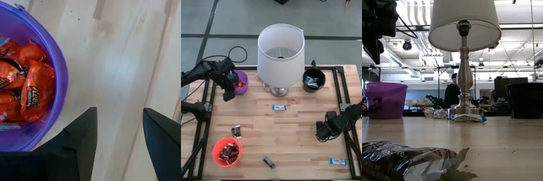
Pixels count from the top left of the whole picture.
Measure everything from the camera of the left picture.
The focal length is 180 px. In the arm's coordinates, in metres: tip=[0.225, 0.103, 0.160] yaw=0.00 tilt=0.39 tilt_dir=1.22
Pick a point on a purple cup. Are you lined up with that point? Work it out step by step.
Purple cup: at (57, 66)
Where the gripper would land: (97, 97)
Gap right in the picture: about -0.045 m
Gap up in the picture: about 0.035 m
Picture right, in the arm's axes = (cos(yaw), sin(yaw)) = (cos(0.00), sin(0.00)) = (1.000, 0.000)
Picture up, in the arm's axes = (-sin(yaw), cos(yaw)) = (0.000, 1.000)
Move = gap right * picture right + gap up * picture up = -0.045 * (1.000, 0.000) + 0.035 * (0.000, 1.000) = (-0.045, 0.035) m
Goal = tip + move = (0.225, 0.103) + (-0.045, 0.035) = (0.180, 0.138) m
Distance to move = sqrt((-0.045)^2 + 0.035^2) = 0.057 m
Lined up (within 0.02 m)? 0.057 >= 0.02, so no
